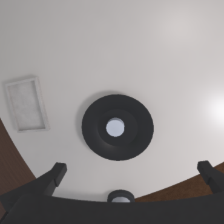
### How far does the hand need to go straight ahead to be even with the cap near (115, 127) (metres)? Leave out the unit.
0.300

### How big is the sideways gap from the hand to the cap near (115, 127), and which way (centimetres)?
left by 3.9

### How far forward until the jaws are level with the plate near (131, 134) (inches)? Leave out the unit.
12.5

